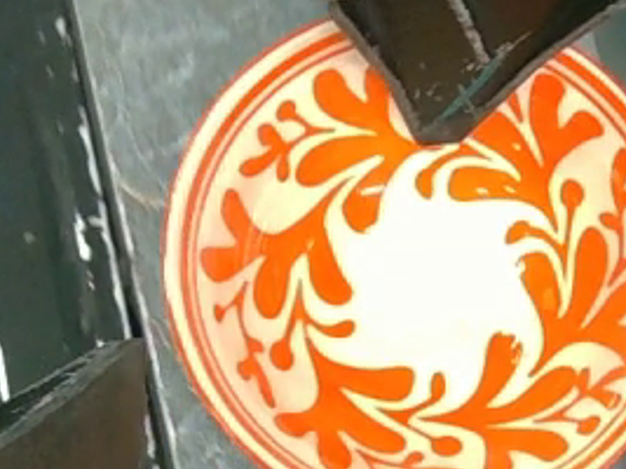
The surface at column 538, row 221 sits 0.251 m from the camera.
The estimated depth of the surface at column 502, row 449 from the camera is 0.230 m.
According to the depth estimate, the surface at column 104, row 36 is 0.360 m from the camera.
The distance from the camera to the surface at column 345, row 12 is 0.206 m.
